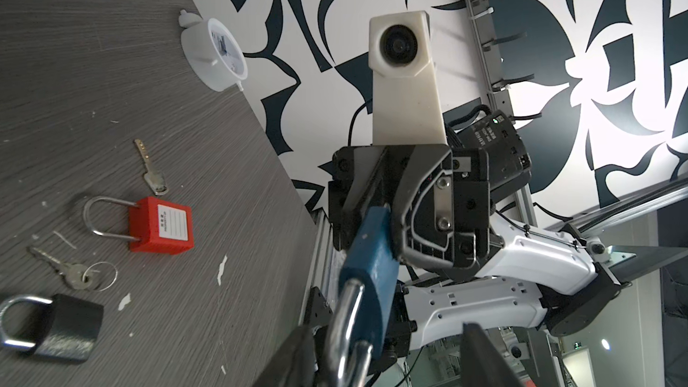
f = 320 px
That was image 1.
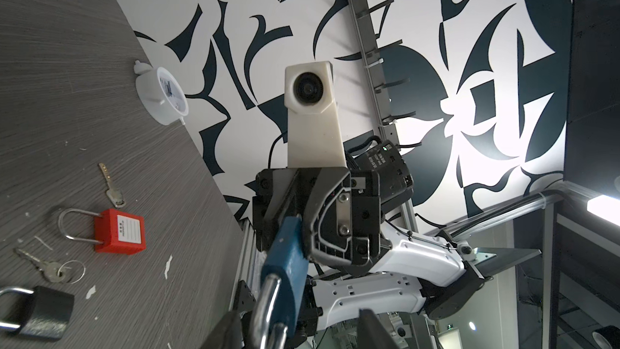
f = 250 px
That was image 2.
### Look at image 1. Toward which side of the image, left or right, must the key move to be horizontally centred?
right

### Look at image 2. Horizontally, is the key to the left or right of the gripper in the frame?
left

